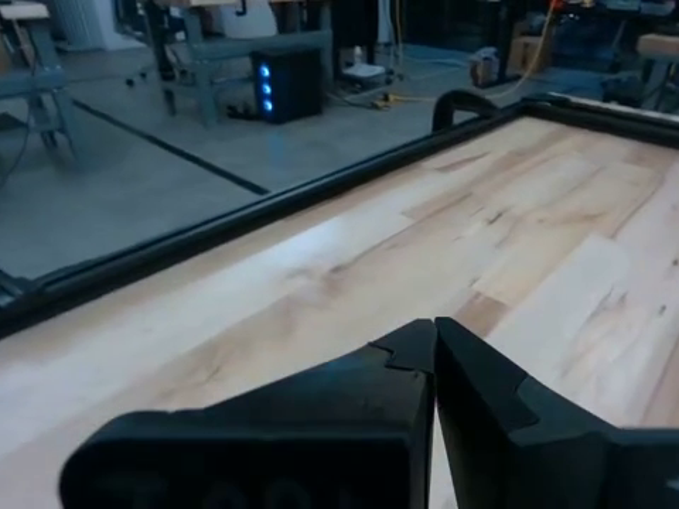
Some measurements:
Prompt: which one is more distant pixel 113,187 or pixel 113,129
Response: pixel 113,129

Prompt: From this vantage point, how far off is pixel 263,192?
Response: around 2.44 m

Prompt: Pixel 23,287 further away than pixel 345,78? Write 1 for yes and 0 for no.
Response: 0

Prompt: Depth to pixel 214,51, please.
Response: around 3.20 m

